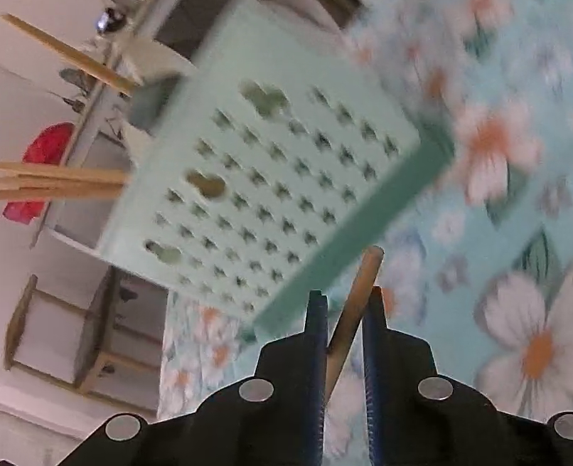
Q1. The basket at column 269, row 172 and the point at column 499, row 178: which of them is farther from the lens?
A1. That would be the basket at column 269, row 172.

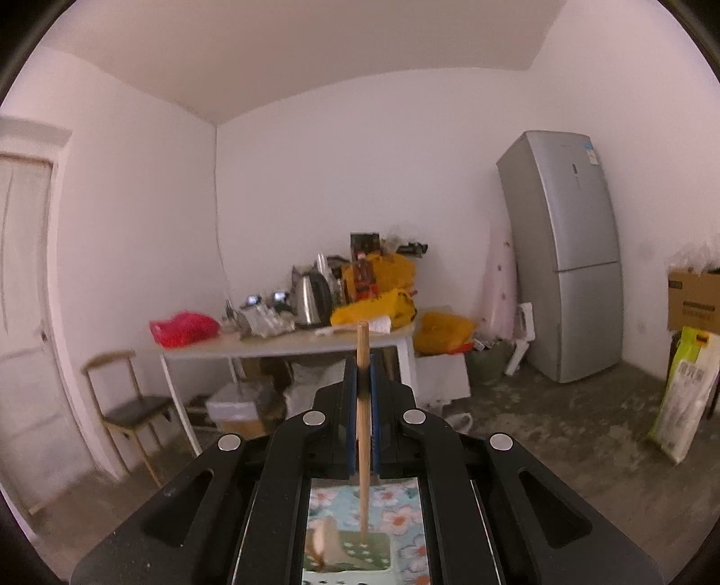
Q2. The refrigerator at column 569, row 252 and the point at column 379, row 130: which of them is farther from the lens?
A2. That would be the point at column 379, row 130.

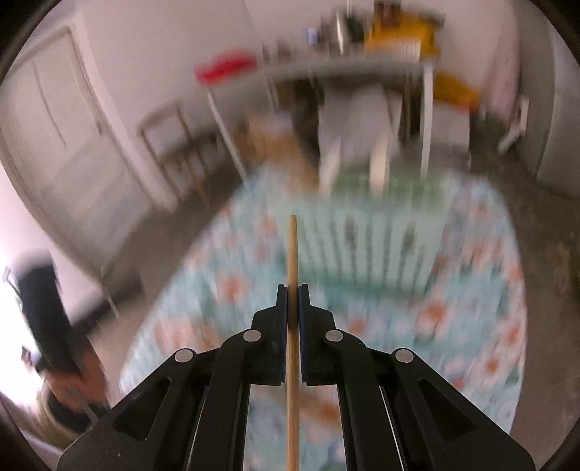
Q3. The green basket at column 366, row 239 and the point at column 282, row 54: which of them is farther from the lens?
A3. That would be the point at column 282, row 54.

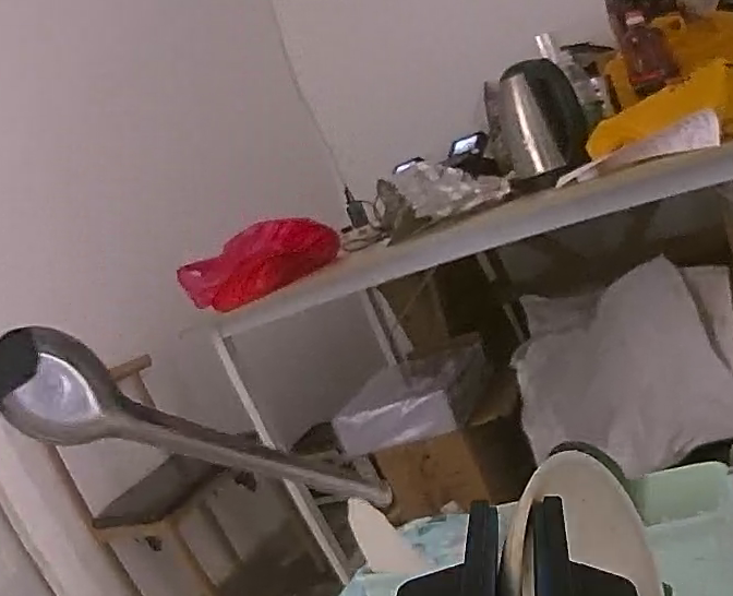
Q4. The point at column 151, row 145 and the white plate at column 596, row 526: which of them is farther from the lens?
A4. That would be the point at column 151, row 145.

